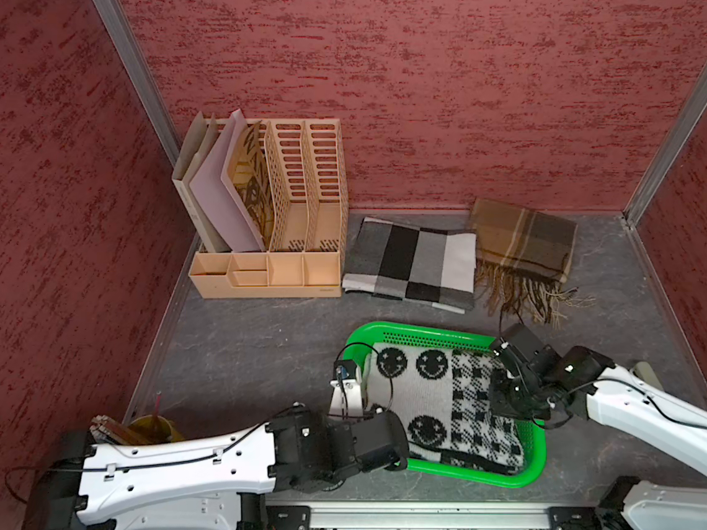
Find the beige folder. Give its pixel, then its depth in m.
(210, 241), 0.993 m
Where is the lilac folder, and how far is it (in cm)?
(227, 219), 100.4 cm
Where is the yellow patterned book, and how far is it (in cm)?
(249, 178), 101.1 cm
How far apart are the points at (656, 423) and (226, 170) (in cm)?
82.5
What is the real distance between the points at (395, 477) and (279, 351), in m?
0.36
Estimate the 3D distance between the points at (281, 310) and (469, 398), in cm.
47.0
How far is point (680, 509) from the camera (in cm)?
56.0
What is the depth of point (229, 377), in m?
0.93
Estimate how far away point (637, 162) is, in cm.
114.1
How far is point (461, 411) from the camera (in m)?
0.81
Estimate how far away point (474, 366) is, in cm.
83.8
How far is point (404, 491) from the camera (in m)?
0.80
